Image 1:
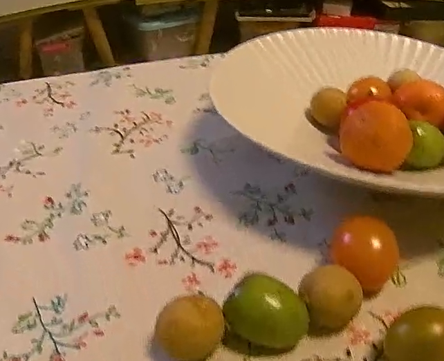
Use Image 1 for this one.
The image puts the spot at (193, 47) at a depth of 124.9 cm.
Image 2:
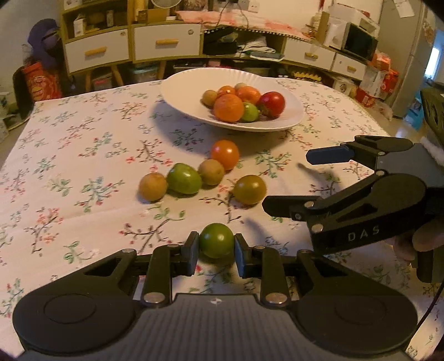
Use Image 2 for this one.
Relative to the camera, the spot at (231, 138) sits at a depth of 26.2 cm.
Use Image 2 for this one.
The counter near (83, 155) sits 22.0 cm from the camera.
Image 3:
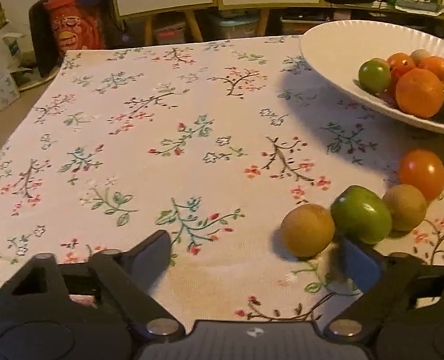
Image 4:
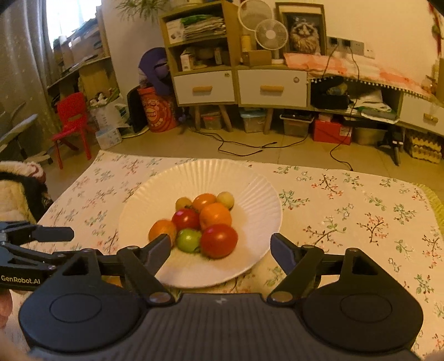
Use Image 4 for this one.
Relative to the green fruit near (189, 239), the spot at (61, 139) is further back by 107.5 cm.
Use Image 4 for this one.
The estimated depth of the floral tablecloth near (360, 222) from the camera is 23.7 cm.
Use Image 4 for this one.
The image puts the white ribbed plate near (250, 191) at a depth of 28.5 cm.
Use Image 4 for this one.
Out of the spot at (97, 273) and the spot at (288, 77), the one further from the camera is the spot at (288, 77).
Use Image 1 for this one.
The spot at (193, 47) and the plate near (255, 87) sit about 97.7 cm from each other.
